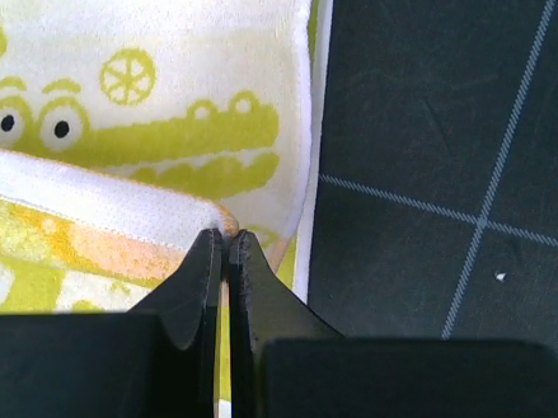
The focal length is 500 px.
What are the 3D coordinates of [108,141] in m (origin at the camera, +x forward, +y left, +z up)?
(0.246, 0.087, 0.034)

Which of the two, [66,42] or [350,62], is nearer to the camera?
[350,62]

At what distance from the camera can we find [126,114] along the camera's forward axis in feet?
0.797

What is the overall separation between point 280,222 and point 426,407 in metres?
0.180

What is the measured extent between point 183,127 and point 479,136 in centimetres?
13.1

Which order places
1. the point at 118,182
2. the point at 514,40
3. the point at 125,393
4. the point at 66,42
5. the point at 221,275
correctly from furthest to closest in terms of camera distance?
the point at 66,42
the point at 514,40
the point at 118,182
the point at 221,275
the point at 125,393

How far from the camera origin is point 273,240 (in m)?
0.209

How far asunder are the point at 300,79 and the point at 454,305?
0.380ft

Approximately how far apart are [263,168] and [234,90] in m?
0.039

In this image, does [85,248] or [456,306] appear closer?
[85,248]

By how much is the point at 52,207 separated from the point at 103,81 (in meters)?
0.098

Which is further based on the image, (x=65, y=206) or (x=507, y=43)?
(x=507, y=43)

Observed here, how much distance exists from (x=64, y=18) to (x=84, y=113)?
0.054 metres

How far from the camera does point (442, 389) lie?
0.109 feet

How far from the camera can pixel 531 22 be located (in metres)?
0.207

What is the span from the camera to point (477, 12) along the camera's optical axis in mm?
211

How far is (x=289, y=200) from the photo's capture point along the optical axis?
0.700 ft

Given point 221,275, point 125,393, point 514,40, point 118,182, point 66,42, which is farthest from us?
point 66,42

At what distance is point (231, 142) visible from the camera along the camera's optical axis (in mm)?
227

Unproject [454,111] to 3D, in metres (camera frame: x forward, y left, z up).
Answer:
(0.215, -0.074, 0.042)

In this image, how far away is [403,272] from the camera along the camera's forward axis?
0.729 ft

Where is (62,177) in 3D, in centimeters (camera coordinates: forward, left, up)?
(17.3, 7.8, 1.1)

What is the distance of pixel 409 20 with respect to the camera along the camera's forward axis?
0.715 feet
